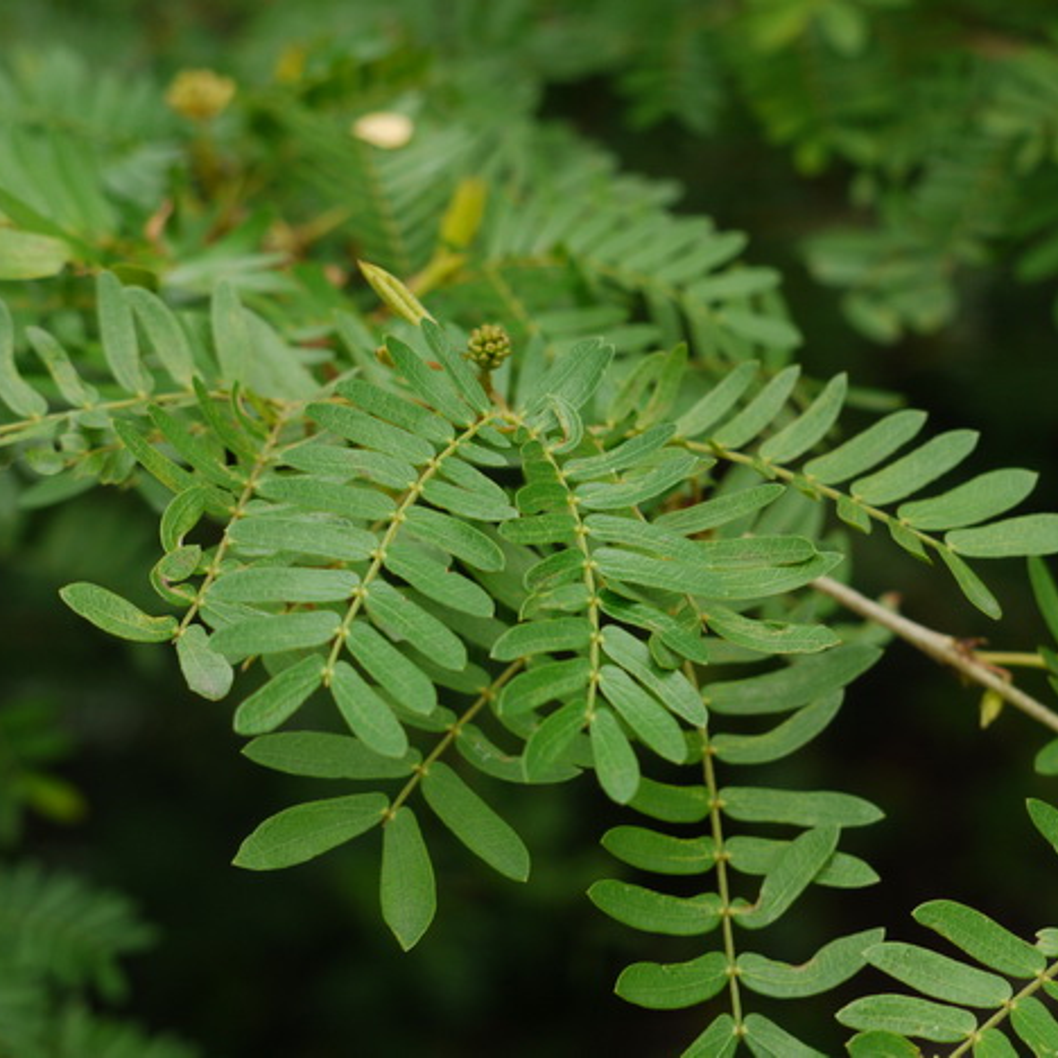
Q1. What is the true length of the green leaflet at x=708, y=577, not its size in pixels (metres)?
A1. 0.020 metres.

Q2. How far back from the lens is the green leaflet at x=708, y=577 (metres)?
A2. 0.163 metres.

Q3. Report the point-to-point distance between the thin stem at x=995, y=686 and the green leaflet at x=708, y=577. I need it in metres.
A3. 0.044 metres.

